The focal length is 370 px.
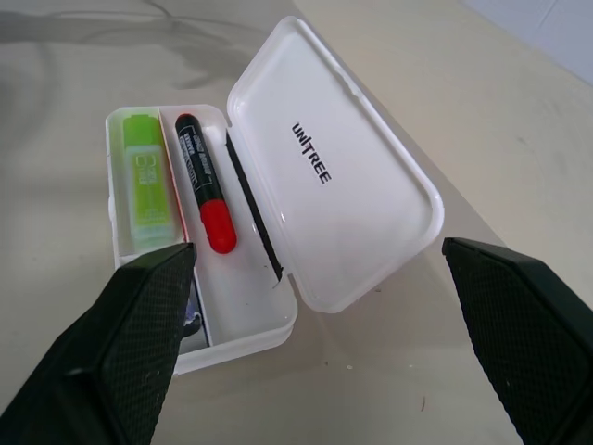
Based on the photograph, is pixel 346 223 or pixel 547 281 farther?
pixel 346 223

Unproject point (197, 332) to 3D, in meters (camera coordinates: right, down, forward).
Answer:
(-0.049, 0.058, 0.191)

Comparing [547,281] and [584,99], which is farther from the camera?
[584,99]

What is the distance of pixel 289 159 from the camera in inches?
8.95

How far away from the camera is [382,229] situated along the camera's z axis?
0.548 ft

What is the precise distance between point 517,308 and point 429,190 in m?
0.089

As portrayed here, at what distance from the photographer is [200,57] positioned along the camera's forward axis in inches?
14.27

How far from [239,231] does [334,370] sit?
10.4 cm

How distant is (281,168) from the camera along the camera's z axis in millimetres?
233

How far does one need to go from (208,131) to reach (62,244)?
0.135m

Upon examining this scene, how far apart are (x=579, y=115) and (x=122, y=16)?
537 mm

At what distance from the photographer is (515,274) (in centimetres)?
7.1

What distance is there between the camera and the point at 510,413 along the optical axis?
2.79 inches

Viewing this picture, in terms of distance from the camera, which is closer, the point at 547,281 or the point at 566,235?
the point at 547,281

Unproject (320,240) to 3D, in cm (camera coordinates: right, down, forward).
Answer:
(1.5, 1.0, 19.6)

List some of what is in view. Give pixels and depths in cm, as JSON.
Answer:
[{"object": "green marker", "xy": [146, 180], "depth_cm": 23.6}, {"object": "lid", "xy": [352, 213], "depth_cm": 18.2}, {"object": "red marker", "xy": [203, 180], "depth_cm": 23.8}]

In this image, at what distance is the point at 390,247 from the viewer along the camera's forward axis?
0.163 m

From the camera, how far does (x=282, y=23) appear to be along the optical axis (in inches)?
9.70
